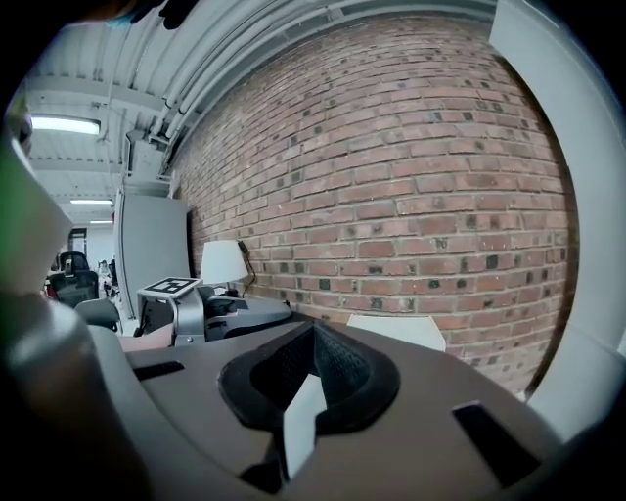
In this picture, how far from the camera is the spot at x=430, y=291 (m)? No need to be exact.
about 0.36 m
Tell me the distance from the viewpoint to the spot at x=396, y=290. (Unit: m) No need to be exact.
about 0.41 m
Roughly how far is the spot at x=430, y=291 from the spot at x=420, y=250 in the actual scene (m)? No need to be exact.
about 0.13 m
How much distance separates the camera from the spot at x=434, y=172 (m)? No need to be exact.
about 0.33 m
Find the distance between the spot at x=401, y=210 and the camera. (Unit: m) No need to be exact.
about 0.39 m
Find the depth of the spot at x=409, y=159. (Unit: m) No need to be exact.
about 0.36 m
